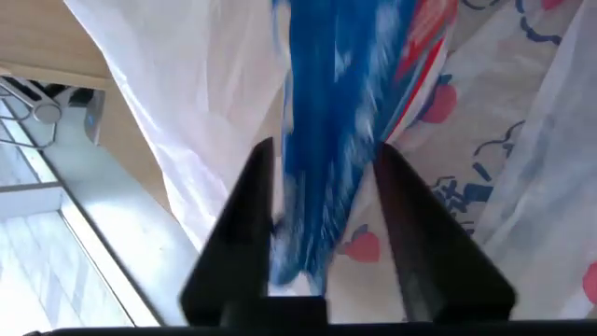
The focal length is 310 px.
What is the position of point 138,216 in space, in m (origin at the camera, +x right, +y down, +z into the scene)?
(-0.868, 0.275, 1.659)

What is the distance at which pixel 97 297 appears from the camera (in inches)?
70.85

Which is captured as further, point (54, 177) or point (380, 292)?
point (54, 177)

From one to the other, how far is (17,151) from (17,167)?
171mm

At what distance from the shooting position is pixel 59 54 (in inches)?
15.22

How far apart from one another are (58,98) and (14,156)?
4.400 feet

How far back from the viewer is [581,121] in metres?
0.110

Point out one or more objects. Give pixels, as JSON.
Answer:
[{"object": "blue packet", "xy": [336, 122]}]

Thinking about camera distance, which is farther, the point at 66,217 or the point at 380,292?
the point at 66,217

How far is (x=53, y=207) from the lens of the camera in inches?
85.13

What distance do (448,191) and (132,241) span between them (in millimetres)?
1855

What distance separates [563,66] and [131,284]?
78.59 inches

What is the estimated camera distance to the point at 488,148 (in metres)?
0.155

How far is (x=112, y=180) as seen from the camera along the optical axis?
1808 mm

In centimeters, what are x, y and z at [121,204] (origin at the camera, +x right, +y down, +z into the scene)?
(-101.5, 22.6, 175.4)

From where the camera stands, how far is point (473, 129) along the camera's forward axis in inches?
6.49

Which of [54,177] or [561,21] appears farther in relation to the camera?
[54,177]

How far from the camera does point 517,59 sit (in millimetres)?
147
